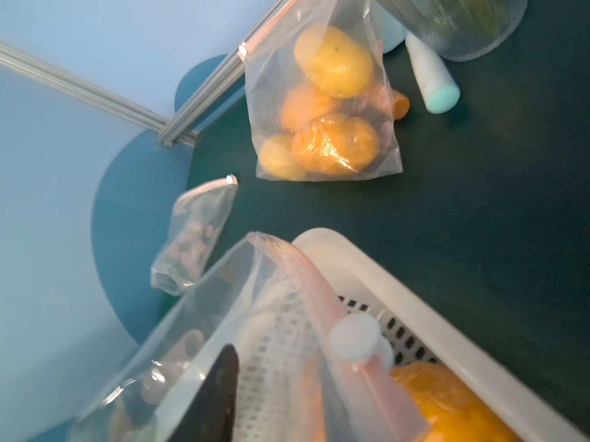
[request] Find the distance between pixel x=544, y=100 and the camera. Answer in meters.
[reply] About 0.20 meters.
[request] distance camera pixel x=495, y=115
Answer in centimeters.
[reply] About 22 centimeters.
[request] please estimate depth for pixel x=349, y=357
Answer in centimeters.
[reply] About 7 centimeters.
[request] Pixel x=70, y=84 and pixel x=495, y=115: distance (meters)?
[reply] About 0.83 meters.
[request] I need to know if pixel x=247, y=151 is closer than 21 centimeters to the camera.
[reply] No.
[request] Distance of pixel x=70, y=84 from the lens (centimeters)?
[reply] About 59 centimeters.
